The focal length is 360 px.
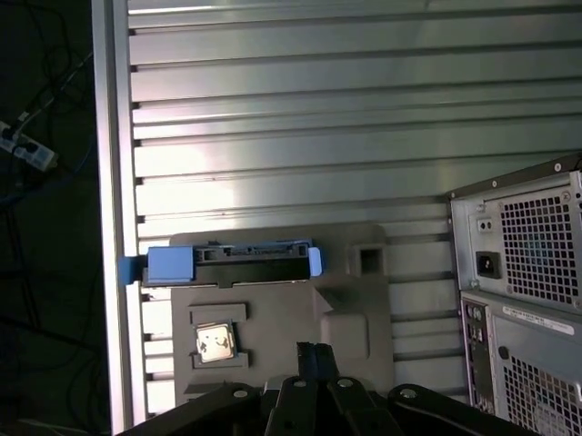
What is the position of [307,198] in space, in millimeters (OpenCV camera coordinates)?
(17, -25, 372)

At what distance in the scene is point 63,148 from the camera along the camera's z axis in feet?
3.86

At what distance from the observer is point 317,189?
372 millimetres

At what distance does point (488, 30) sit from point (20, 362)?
148.0cm

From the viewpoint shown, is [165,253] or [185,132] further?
[185,132]

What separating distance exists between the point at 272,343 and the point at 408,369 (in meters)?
0.14

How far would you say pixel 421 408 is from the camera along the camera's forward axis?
0.10 meters

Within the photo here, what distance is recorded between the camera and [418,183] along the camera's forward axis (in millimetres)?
375

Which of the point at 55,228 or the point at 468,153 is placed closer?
the point at 468,153

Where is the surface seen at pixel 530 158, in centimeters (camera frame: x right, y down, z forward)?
(25.6, -6.9, 38.0)

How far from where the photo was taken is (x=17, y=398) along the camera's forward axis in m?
1.15

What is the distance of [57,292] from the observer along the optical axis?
115.1 centimetres

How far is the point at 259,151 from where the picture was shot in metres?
0.37

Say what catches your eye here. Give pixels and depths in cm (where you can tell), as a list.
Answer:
- ribbed metal table (364, 109): 37.8 cm
- grey plastic holder (355, 310)

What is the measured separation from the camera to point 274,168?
1.225ft

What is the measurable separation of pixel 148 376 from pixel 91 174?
1.01m

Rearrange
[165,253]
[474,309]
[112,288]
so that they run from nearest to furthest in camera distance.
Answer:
[165,253] < [474,309] < [112,288]

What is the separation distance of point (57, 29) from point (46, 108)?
274 millimetres
